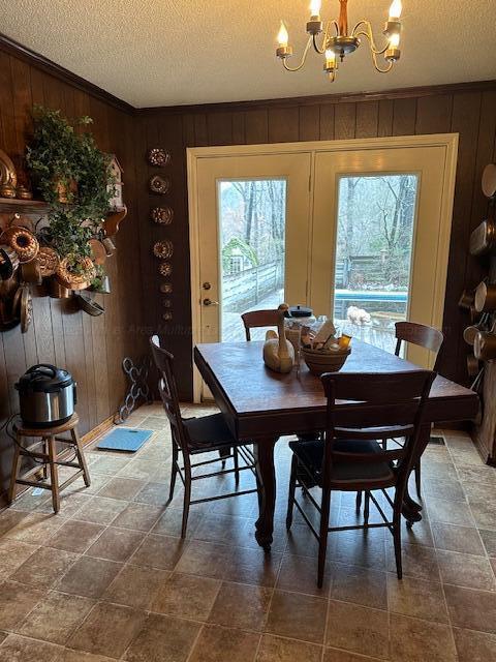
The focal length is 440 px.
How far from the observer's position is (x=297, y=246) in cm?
350

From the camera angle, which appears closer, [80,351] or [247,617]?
[247,617]

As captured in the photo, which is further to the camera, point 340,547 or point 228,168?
point 228,168

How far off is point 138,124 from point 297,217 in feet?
4.81

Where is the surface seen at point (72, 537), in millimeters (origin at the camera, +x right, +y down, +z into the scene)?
(-862, 1014, 2184)

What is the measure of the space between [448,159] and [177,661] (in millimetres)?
3293

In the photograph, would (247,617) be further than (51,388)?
No

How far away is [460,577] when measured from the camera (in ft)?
6.31

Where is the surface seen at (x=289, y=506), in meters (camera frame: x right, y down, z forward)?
(0.21, 0.87, 2.21)

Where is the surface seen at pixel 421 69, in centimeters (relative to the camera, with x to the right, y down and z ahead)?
(106, -161, 273)

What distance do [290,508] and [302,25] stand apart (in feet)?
7.85

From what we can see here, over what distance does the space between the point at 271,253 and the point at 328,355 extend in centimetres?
165

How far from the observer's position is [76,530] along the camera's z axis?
7.34 ft

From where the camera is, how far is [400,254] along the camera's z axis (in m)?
3.34

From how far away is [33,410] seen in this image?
2.32 meters

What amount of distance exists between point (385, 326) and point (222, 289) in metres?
1.35

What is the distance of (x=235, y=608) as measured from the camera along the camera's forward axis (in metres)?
1.76

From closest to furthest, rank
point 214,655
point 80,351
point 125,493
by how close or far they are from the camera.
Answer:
point 214,655
point 125,493
point 80,351

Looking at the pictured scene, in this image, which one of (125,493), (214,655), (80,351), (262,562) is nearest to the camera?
(214,655)

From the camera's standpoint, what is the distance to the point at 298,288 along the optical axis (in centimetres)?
356

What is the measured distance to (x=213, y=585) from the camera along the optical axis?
1.88 m

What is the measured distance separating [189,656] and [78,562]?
0.74m

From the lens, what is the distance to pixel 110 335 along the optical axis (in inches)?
135
